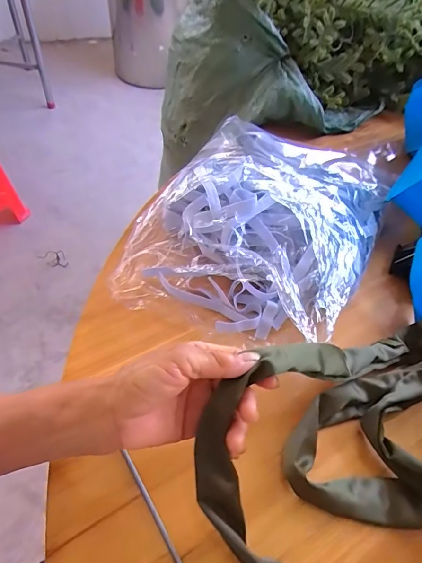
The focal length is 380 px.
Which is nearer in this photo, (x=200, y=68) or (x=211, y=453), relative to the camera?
(x=211, y=453)

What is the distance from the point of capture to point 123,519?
289 millimetres

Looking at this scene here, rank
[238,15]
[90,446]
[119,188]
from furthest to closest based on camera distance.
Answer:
[119,188]
[238,15]
[90,446]

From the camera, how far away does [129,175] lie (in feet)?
6.56

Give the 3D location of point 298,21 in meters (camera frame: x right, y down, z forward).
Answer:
(0.149, -0.443, 0.646)

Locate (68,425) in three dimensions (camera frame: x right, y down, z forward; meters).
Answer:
(-0.096, 0.097, 0.256)

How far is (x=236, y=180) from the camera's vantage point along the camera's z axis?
42.4 centimetres

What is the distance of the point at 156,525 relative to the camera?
0.944ft

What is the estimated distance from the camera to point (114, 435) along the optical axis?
256 millimetres

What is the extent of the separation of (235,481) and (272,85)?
1.913 feet

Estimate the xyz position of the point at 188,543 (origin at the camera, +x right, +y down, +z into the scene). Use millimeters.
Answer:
(-17, 196, 283)

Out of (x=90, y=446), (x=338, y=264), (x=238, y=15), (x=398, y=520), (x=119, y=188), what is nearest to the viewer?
(x=90, y=446)

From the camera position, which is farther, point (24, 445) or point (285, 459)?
point (285, 459)

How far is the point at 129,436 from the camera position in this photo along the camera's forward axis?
25.7 cm

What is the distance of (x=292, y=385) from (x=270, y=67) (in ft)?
1.77

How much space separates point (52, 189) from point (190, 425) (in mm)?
1930

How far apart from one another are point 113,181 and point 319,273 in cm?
182.8

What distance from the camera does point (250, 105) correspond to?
64.2 cm

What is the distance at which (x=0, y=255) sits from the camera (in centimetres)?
143.8

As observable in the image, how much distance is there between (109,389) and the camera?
0.825ft

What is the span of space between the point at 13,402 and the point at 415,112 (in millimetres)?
630

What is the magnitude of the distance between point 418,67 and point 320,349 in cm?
64.1

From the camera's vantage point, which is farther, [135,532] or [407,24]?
[407,24]
